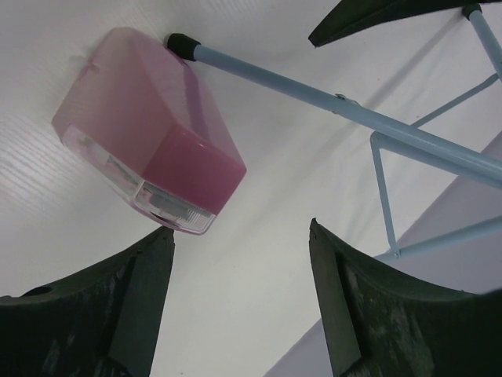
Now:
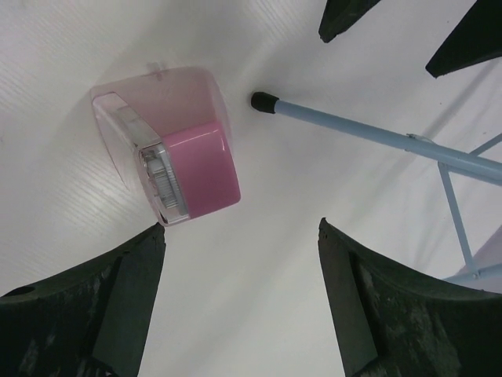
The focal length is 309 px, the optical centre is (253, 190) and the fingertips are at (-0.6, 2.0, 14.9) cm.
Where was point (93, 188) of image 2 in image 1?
out of view
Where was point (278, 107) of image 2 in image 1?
[199, 53]
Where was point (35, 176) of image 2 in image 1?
out of view
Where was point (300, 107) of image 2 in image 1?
[226, 56]
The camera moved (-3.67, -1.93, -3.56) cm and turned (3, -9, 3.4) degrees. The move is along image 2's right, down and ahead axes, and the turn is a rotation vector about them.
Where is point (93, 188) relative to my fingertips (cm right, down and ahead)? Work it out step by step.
Match in image 1: out of view, so can't triangulate
Estimated depth ≈ 29.9 cm
Right of the camera = (x − centre x) × depth / focal length = (93 − 253) × 29.9 / 309 = -15.5 cm
Down from the camera = (y − centre y) × depth / focal length = (188 − 190) × 29.9 / 309 = -0.2 cm
Offset = (right, down, depth) − fingertips = (-15.5, -0.2, 29.9) − (-0.6, 2.0, 14.9) = (-14.9, -2.2, 15.0) cm
Between the fingers? no
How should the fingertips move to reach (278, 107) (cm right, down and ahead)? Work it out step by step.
Match in image 1: (199, 53)
Lens distortion: small
With the camera's turn undone = (199, 53) rotated by (-3, 9, -3.4) degrees = (241, 76)
Parallax in x = 241 − 278 = -37 px
Pixels from centre = 241 − 253 = -12 px
Depth = (focal length × move right − pixels from centre × move ahead) / parallax = (309 × (-3.67) − (-12) × (-3.56)) / (-37) = (-1134.03 − 42.72) / (-37) = -1176.75 / (-37) = 31.8 cm
Right of the camera = (x − centre x) × depth / focal length = (278 − 253) × 31.8 / 309 = 2.6 cm
Down from the camera = (y − centre y) × depth / focal length = (107 − 190) × 31.8 / 309 = -8.5 cm
Offset = (right, down, depth) − fingertips = (2.6, -8.5, 31.8) − (-0.6, 2.0, 14.9) = (3.2, -10.5, 16.9) cm
Between the fingers? no
